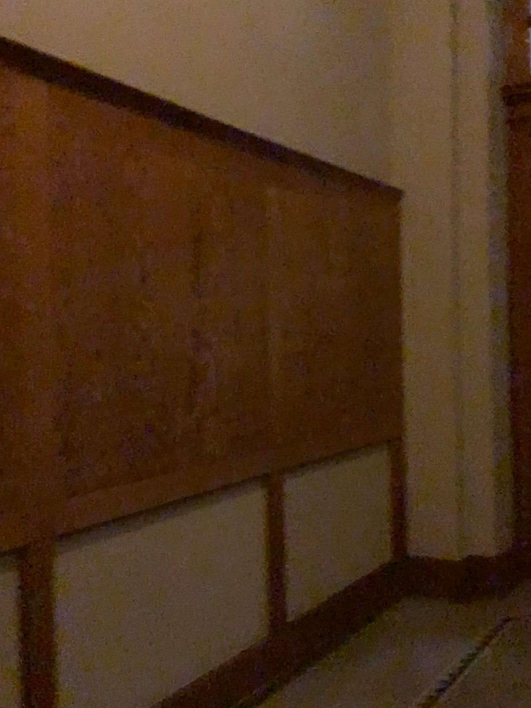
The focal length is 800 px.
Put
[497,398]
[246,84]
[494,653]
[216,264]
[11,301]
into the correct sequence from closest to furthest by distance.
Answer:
[11,301]
[216,264]
[246,84]
[494,653]
[497,398]

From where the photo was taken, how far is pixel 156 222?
275 centimetres

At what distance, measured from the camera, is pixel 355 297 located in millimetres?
4105

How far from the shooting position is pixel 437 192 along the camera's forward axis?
4.37 meters

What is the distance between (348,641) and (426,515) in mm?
948

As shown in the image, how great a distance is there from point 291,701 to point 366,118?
2891 millimetres

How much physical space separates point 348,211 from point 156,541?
203 cm

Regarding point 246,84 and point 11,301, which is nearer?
point 11,301

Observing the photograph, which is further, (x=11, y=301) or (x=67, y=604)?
(x=67, y=604)

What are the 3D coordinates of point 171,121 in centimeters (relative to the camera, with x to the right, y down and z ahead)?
(-33, -83, 283)

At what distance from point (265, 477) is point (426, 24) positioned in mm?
2695

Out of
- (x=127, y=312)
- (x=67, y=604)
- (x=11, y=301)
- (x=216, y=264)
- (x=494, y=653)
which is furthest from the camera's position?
(x=494, y=653)

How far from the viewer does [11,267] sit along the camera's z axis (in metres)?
2.21

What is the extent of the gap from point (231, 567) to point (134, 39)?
2.00 metres

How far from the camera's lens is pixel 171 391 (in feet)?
9.27

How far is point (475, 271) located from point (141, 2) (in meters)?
2.41

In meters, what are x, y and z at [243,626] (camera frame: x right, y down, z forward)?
(-0.09, 1.10, 3.24)

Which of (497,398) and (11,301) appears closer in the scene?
(11,301)

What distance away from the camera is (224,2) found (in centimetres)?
316

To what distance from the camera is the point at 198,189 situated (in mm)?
2959

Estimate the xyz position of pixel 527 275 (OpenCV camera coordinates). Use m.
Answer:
(1.53, -0.46, 4.58)

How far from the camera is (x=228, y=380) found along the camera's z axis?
3131 millimetres

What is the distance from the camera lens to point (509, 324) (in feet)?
15.1
